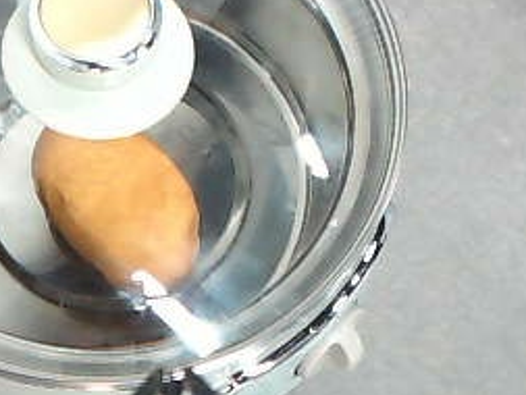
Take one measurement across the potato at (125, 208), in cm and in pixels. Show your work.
Actual size ≈ 6.8 cm
Edge pixels: (44, 208), (198, 208)
Size in pixels = 198 - 44 = 154 px
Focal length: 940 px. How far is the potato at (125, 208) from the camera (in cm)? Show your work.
Distance from the camera = focal length * actual size / size in pixels = 940 * 6.8 / 154 = 41.5 cm
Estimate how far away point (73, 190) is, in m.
0.397
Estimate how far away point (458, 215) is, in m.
0.510
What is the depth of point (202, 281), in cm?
45.8
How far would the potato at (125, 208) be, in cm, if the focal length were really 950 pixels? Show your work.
Distance from the camera = focal length * actual size / size in pixels = 950 * 6.8 / 154 = 41.9 cm
